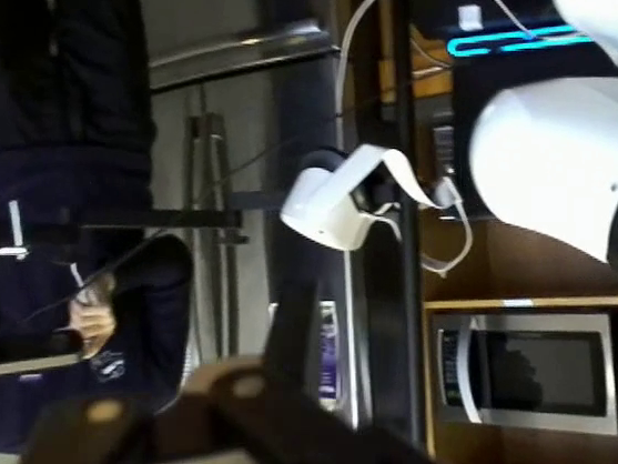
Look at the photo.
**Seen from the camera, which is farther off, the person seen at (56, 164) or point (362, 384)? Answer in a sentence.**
Of the person seen at (56, 164) and point (362, 384), the more distant from the viewpoint is point (362, 384).

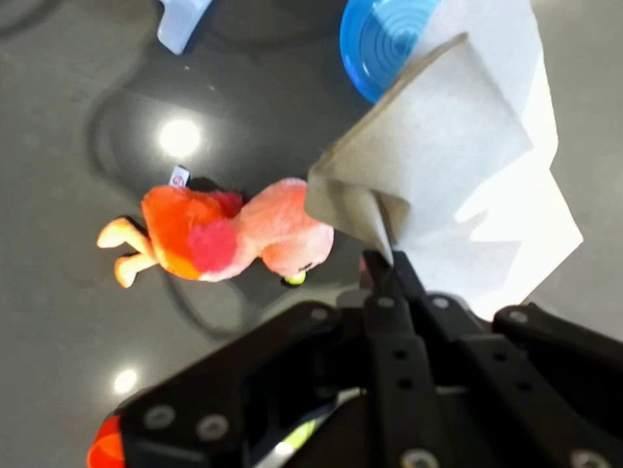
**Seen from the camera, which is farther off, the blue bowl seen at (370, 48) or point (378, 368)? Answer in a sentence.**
Of the blue bowl seen at (370, 48) and point (378, 368), the more distant from the viewpoint is the blue bowl seen at (370, 48).

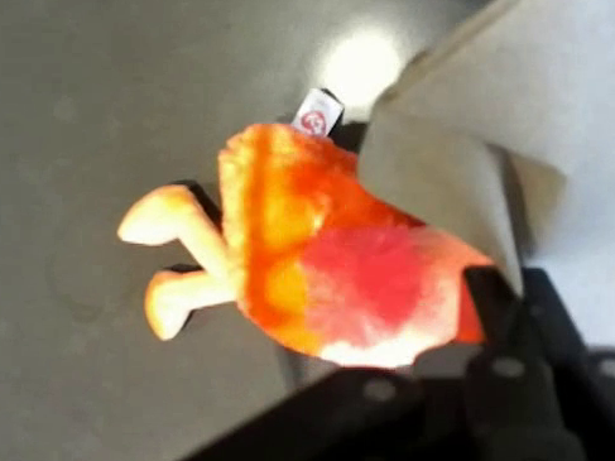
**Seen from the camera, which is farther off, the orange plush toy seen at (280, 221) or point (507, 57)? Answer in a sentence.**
Of the orange plush toy seen at (280, 221) and point (507, 57), the more distant from the viewpoint is the orange plush toy seen at (280, 221).

